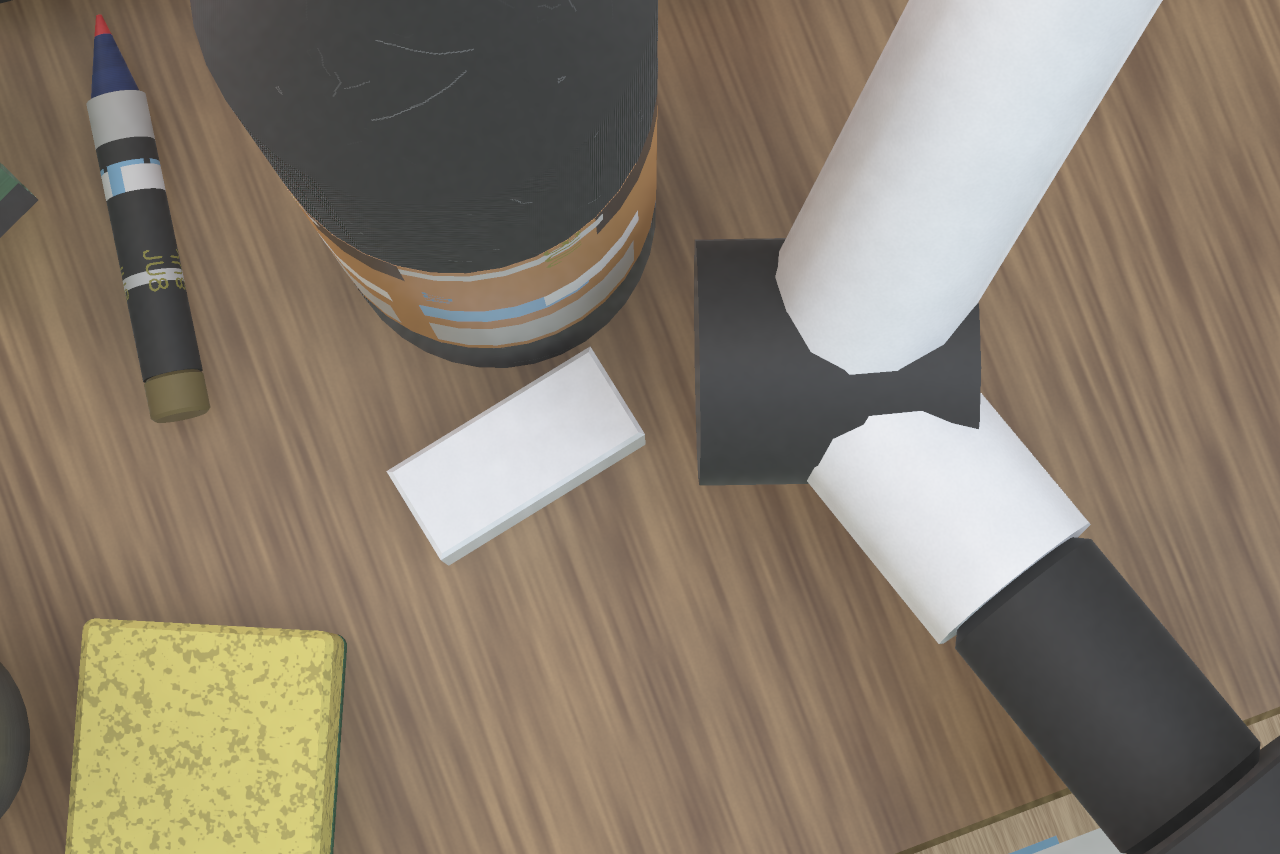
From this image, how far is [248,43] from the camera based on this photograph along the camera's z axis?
45.9 cm

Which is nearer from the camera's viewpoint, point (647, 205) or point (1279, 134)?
point (647, 205)

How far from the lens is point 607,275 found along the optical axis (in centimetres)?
63.3

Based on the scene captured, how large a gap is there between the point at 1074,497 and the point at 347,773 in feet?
0.69

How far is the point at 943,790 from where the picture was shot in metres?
0.69

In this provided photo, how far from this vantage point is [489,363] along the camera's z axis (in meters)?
0.69

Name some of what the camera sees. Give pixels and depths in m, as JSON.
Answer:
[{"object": "marker", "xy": [144, 237], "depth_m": 0.692}]

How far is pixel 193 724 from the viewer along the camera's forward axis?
0.66 metres

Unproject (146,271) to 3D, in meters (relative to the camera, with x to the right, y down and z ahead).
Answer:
(-0.133, -0.042, 0.691)

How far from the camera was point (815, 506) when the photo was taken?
2.294ft

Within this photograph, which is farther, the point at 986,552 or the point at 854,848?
the point at 854,848

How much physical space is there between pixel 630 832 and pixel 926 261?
7.99 inches

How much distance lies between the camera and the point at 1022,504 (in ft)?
1.94

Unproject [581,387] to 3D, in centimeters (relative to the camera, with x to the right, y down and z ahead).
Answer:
(-1.5, -1.0, 67.4)

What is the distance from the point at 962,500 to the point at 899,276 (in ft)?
0.19

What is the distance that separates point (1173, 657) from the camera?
0.59 metres

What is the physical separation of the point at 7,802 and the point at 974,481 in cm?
27.1

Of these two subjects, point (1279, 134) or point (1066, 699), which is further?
point (1279, 134)
